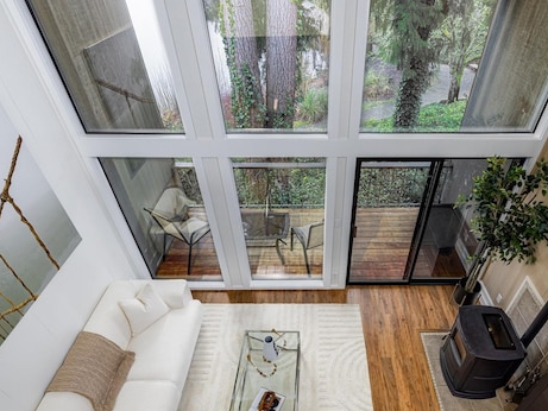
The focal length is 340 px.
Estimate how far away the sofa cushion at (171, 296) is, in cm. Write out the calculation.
Edge pixels: (155, 291), (190, 291)
Actual size ~ 34.3 cm
Apparent size = 190 - 155 = 35 px
Depth = focal length * actual size / apparent size = 340 * 34.3 / 35 = 333.2 cm
